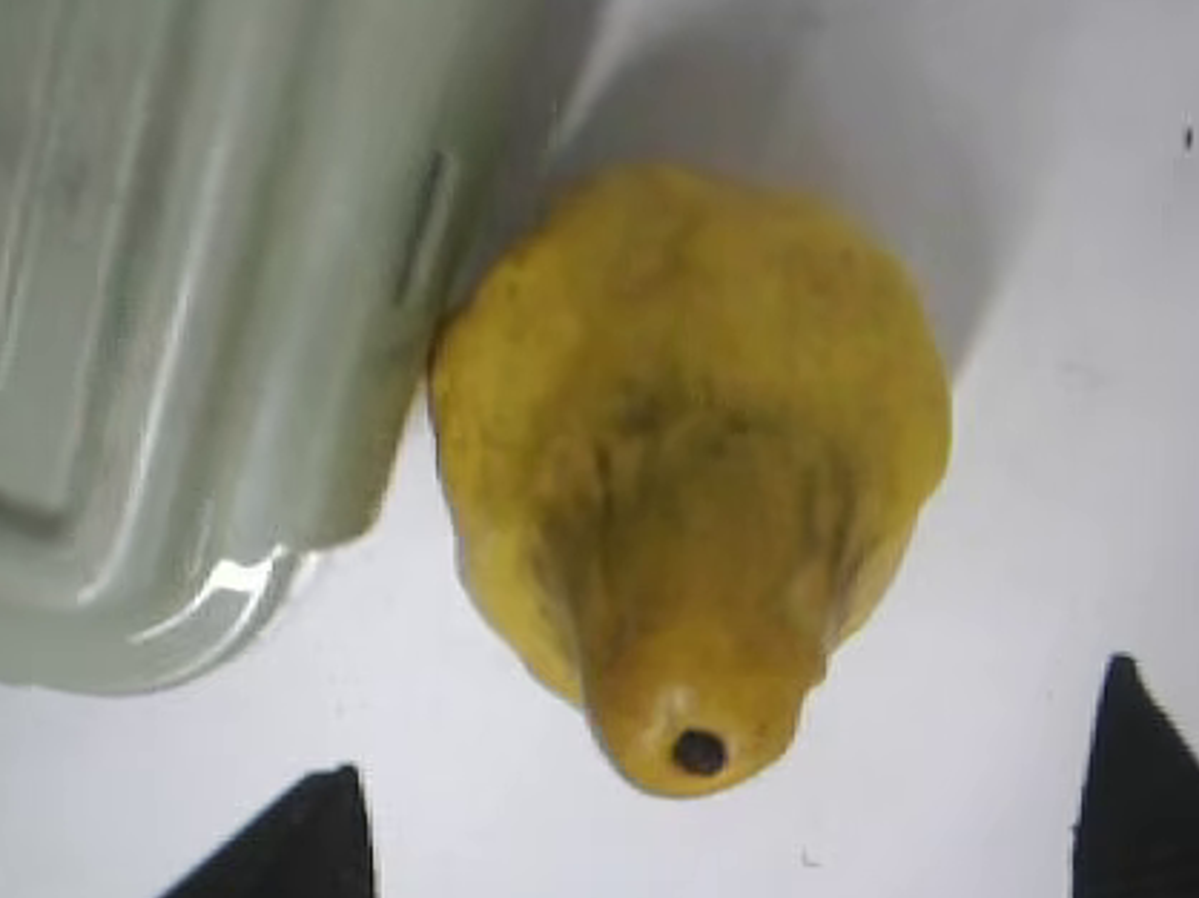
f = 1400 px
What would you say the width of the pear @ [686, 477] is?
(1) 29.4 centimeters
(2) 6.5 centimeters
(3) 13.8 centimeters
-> (2)
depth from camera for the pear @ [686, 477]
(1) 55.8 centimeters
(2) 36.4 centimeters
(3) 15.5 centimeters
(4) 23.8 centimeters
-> (3)
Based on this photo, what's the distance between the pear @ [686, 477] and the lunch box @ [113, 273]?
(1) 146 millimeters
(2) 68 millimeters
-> (2)
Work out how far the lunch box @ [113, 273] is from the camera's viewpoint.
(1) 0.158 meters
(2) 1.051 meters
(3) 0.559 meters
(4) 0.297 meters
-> (1)
